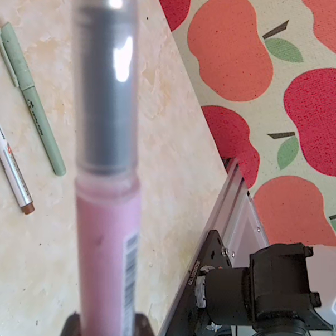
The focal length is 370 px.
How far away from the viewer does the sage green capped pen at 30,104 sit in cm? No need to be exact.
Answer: 32 cm
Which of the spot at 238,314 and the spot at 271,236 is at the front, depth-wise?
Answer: the spot at 238,314
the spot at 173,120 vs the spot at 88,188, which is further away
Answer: the spot at 173,120
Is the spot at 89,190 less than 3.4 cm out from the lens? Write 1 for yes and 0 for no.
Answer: 0
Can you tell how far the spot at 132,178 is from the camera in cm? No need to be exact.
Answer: 7 cm
